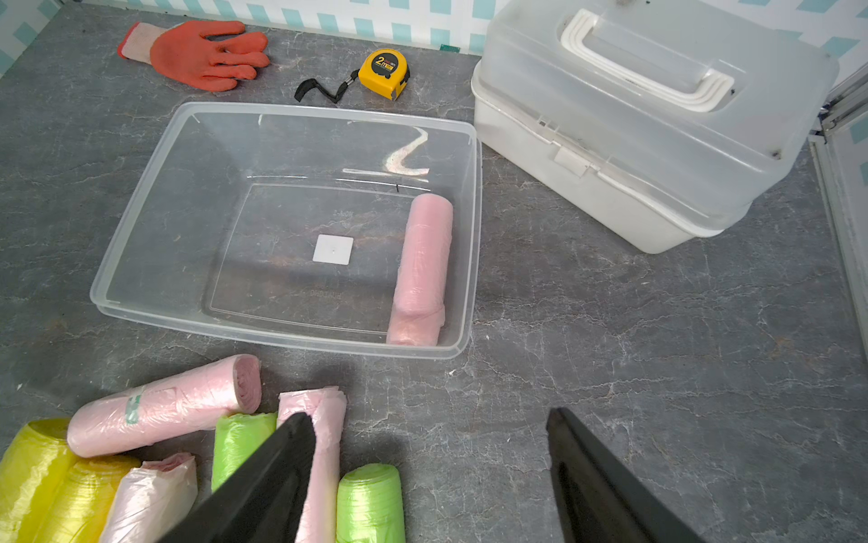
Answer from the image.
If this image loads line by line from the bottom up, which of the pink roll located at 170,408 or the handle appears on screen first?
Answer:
The pink roll.
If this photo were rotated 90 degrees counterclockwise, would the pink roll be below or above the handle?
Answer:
Below.
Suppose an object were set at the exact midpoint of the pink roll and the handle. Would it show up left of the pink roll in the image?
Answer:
No.
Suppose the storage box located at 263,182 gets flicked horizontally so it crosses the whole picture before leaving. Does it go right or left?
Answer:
Right.
